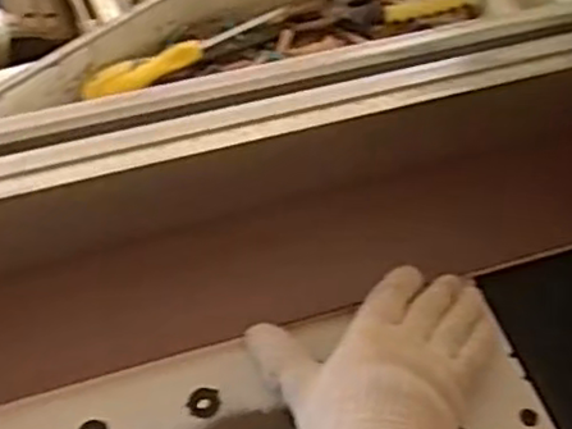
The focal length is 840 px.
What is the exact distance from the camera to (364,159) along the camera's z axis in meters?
0.671

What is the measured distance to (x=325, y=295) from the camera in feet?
2.282

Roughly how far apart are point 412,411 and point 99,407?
0.213 m

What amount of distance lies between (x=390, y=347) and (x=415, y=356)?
1.7cm

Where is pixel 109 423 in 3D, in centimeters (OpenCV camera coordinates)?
(-12.0, 14.2, 58.1)

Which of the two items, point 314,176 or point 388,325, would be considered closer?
point 388,325

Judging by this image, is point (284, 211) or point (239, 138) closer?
point (239, 138)

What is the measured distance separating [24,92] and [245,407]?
30.8 cm

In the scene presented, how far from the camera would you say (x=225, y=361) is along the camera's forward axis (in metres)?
0.606

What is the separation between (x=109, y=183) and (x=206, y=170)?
0.261 feet

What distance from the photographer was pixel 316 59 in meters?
0.665

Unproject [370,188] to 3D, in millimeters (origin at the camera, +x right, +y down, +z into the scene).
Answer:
(67, -21, 675)

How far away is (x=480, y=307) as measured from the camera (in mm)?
647

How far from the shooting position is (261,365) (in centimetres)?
60.1

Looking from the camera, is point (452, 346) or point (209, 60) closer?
point (452, 346)

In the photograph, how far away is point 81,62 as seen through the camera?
706mm

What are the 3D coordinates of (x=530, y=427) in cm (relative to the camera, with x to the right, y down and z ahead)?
(17.1, 14.9, 60.5)

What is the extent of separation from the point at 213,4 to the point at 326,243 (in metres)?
0.256

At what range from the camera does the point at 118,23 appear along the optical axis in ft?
2.393

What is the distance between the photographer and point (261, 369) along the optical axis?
1.965 feet

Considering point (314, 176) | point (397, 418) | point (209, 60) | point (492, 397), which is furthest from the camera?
point (209, 60)

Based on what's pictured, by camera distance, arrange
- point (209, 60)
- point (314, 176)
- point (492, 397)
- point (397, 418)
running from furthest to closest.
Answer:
point (209, 60) > point (314, 176) > point (492, 397) > point (397, 418)

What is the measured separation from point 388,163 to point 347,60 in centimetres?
8.7
